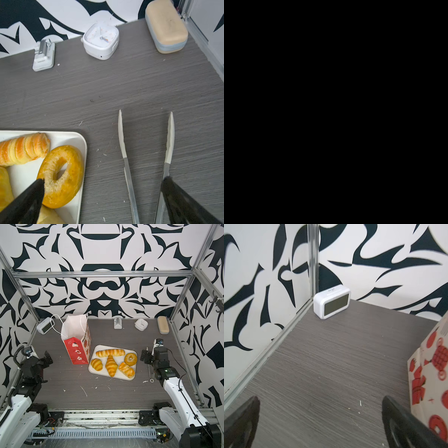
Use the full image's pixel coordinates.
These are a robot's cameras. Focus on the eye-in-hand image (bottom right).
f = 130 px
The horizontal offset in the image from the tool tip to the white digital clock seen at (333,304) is 5.1 centimetres to the right.
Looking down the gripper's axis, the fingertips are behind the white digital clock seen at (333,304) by 35.2 centimetres.
